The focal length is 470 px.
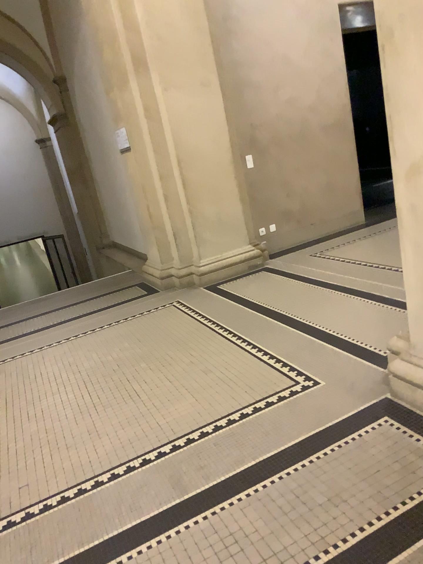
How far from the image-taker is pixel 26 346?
4.32 metres

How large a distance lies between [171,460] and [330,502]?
800 millimetres

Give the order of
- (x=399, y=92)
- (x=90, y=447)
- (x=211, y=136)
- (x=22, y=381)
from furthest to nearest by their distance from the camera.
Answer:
(x=211, y=136) > (x=22, y=381) > (x=90, y=447) > (x=399, y=92)

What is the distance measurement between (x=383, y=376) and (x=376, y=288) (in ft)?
4.74

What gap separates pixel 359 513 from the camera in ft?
5.63

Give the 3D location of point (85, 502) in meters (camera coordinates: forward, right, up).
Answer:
(2.10, -0.56, -1.02)

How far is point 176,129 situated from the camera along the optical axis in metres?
4.91

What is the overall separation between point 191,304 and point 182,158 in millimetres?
1571

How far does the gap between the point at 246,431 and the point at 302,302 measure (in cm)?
179

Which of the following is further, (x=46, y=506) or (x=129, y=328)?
(x=129, y=328)

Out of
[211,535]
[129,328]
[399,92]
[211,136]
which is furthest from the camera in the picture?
[211,136]

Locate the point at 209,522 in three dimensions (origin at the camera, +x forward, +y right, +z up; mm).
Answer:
(1827, -4, -966)

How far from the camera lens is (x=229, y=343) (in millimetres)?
3467

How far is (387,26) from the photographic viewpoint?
72.4 inches

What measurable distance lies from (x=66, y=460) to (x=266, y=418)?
3.52ft

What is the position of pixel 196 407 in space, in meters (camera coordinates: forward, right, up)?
(2.69, -0.08, -0.76)

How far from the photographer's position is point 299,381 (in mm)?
2723

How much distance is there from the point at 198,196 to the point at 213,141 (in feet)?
1.94

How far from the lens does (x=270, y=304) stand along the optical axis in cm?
405

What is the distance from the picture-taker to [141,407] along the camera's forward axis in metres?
2.82

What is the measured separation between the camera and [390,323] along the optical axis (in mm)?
3188

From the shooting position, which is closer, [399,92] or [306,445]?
[399,92]
